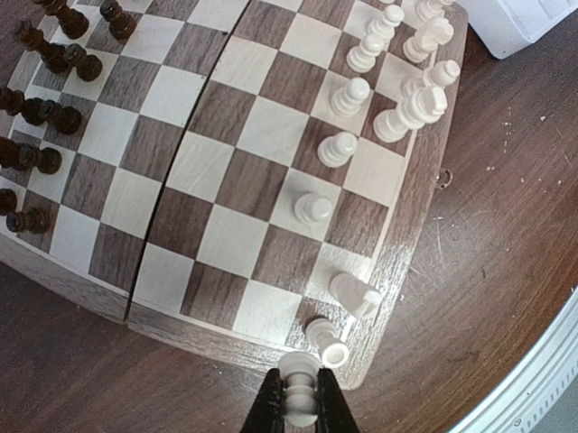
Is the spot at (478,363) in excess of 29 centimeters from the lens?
no
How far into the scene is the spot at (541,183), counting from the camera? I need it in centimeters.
21.4 centimeters
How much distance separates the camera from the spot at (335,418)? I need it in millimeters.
64 millimeters
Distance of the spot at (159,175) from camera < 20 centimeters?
yes
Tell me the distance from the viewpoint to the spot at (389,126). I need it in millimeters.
148 millimeters
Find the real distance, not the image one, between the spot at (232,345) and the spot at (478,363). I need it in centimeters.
20.6 centimeters
